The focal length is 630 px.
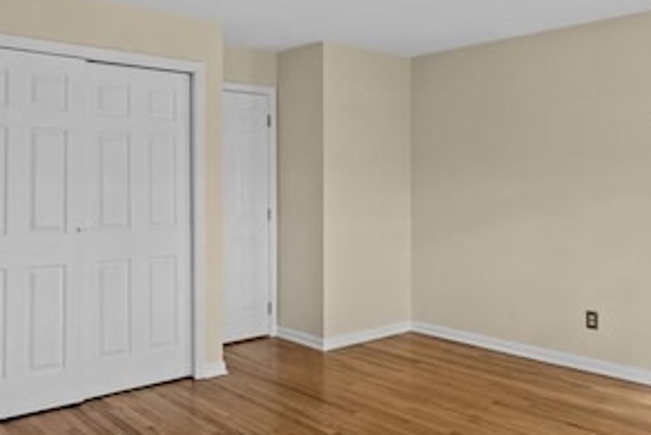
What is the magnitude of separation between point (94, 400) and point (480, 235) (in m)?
3.04

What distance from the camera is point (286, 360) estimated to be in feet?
15.2

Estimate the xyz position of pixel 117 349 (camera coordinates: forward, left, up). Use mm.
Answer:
(3917, 1293, -810)

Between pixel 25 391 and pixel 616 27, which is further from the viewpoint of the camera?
pixel 616 27

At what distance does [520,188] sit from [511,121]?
1.69ft

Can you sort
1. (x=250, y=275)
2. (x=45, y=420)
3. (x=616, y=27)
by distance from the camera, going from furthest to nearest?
1. (x=250, y=275)
2. (x=616, y=27)
3. (x=45, y=420)

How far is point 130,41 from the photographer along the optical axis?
3.86 m

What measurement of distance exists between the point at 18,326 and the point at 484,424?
8.57 ft

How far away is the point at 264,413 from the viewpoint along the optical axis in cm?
356

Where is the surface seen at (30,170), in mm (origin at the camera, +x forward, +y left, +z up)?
(3512, 1667, 268)

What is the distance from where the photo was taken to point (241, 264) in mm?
5156

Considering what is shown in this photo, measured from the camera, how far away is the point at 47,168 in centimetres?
358

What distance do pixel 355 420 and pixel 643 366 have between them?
2.03m

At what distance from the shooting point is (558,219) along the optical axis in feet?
15.0

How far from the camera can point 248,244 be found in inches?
204

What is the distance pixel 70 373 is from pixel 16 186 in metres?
1.14

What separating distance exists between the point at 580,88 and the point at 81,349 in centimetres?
371

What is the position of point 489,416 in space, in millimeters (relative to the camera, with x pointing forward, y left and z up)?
(3577, -909, -1096)

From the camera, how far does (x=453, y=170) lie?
5204 mm

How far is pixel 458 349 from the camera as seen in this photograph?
5.00 metres

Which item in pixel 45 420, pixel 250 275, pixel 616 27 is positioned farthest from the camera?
pixel 250 275

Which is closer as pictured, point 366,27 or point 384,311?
point 366,27

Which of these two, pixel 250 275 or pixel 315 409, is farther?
pixel 250 275
